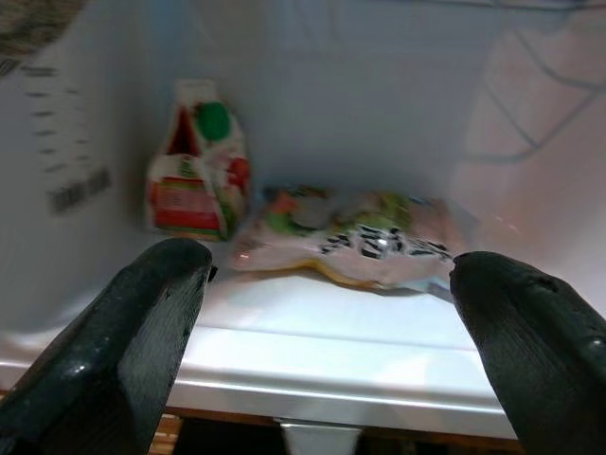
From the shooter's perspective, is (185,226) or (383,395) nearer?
(383,395)

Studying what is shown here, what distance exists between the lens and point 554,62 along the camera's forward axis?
27.8 cm

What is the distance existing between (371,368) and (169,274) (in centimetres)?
18.3

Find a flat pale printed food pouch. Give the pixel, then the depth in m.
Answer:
(359, 237), 0.280 m

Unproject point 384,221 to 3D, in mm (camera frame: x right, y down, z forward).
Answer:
(66, -2, 305)

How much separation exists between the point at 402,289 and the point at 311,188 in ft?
0.43

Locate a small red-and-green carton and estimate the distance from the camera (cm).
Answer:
(197, 176), 31.1 cm

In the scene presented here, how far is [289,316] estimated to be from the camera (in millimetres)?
258

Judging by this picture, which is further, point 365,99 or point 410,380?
point 365,99

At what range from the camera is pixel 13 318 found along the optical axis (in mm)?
226

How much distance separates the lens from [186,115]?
12.45 inches

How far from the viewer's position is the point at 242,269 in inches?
10.98

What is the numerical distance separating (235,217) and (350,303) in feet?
0.42

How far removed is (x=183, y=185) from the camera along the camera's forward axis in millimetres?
306

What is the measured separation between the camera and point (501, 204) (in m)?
0.33

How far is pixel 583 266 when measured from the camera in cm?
24.2

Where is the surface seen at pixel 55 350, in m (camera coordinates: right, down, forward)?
(-0.038, 0.020, 0.059)

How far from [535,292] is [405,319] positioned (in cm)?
19.9
